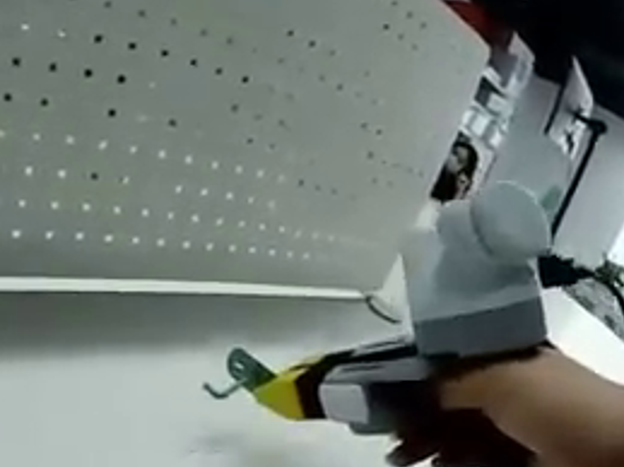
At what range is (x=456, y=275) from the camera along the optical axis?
0.728ft

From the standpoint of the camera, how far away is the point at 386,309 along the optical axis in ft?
2.18

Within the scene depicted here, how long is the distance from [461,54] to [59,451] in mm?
566

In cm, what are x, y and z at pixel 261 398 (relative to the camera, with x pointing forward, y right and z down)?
(29.9, -2.9, 10.0)

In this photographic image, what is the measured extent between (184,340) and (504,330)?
0.27 meters

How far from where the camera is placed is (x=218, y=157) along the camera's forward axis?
42.4cm

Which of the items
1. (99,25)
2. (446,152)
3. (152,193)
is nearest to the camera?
(99,25)

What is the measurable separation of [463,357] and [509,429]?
0.04 m

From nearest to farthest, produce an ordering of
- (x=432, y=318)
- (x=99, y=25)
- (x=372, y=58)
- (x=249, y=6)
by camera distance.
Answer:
(x=432, y=318), (x=99, y=25), (x=249, y=6), (x=372, y=58)

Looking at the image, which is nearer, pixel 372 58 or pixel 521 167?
pixel 372 58

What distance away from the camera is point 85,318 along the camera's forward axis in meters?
0.36

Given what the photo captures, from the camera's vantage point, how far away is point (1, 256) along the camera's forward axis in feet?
1.09

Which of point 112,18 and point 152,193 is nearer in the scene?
point 112,18

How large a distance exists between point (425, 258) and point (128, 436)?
7.75 inches

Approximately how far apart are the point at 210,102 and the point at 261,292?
224 millimetres

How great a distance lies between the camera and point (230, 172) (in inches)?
17.32

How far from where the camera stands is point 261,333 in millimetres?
459

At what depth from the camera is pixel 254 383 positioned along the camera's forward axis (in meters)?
0.31

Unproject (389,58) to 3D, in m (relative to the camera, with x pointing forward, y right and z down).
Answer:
(0.496, 0.085, -0.177)

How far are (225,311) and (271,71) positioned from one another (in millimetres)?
223

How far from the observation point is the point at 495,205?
212mm

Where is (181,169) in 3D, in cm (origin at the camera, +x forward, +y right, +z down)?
(40.8, -10.3, -5.4)
